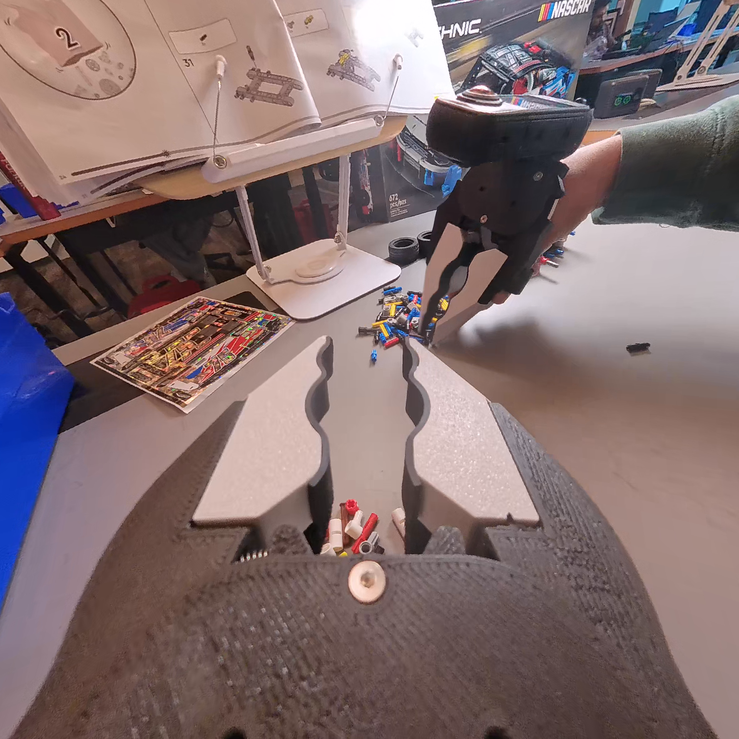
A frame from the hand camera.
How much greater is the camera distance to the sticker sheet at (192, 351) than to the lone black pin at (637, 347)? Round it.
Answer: 0.10 meters
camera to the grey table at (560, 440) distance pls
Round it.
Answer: 0.21 meters
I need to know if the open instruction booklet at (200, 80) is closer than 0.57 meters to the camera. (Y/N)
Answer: Y
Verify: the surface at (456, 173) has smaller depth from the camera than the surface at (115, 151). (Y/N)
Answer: N
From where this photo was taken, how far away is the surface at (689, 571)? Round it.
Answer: 0.15 meters
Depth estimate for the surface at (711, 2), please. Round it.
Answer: 3.05 meters
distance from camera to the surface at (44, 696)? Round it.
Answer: 0.04 meters
